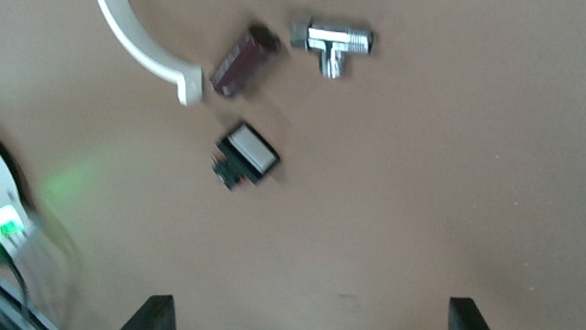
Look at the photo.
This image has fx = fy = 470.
> Would shifting the brown block located at (244, 59) to the right be the way to align it with the stationary gripper? Reply YES or NO.
YES
> In the wrist camera image, does the brown block located at (244, 59) need to be moved right or left to be at the metal tee fitting located at (334, 42)?
right
> Would the fingertips move past the brown block located at (244, 59) with the gripper advancing 100 mm? Reply YES or NO.
NO
